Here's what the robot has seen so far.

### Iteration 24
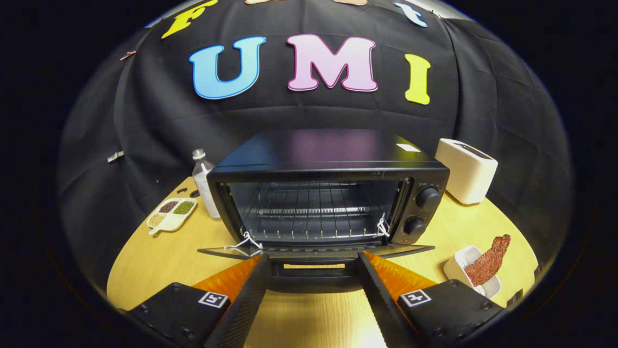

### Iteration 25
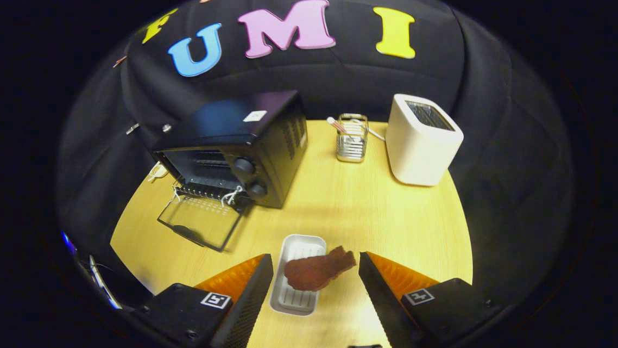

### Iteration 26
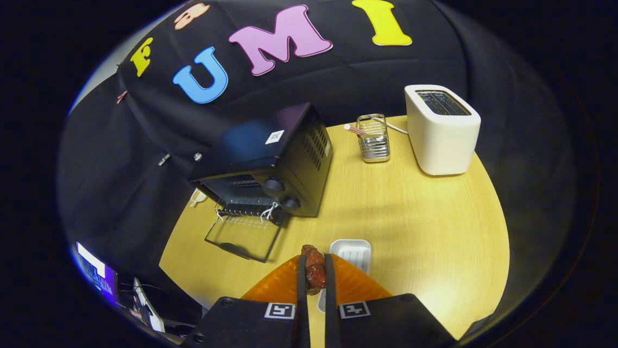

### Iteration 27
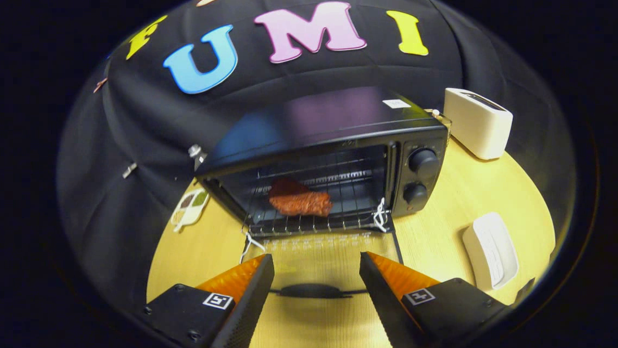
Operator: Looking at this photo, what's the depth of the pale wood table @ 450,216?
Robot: It's 23.2 centimetres away.
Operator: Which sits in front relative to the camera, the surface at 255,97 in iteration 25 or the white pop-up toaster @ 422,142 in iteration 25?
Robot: It looks like the white pop-up toaster @ 422,142 in iteration 25 is nearer.
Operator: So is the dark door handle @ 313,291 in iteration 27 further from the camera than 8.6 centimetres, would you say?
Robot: yes
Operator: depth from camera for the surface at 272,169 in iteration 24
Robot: The camera is 19.4 centimetres from the surface at 272,169 in iteration 24.
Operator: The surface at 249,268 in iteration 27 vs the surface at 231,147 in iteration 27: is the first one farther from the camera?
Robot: no
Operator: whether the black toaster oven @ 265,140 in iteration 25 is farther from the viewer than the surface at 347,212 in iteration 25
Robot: no
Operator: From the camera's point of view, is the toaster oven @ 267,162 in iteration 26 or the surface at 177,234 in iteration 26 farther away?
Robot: The surface at 177,234 in iteration 26.
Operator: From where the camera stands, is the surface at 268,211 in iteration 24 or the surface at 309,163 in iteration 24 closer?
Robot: That would be the surface at 309,163 in iteration 24.
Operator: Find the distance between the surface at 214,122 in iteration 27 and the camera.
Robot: Looks like 64.7 centimetres.
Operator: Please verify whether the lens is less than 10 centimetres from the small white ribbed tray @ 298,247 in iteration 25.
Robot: no
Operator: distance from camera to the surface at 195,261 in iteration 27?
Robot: Looks like 30.7 centimetres.
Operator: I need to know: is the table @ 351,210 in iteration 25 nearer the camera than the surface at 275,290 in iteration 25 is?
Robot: no
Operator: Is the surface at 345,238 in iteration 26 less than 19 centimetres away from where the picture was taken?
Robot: no
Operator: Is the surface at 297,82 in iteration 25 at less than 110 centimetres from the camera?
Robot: yes
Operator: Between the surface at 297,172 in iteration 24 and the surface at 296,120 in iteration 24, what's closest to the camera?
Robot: The surface at 297,172 in iteration 24 is nearer.
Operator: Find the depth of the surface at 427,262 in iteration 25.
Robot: Maybe 23.2 centimetres.
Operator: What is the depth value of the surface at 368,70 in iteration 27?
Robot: Depth: 54.0 centimetres.
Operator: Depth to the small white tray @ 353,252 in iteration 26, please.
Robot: Approximately 28.5 centimetres.
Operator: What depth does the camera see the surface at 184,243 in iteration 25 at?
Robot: That's 32.5 centimetres.
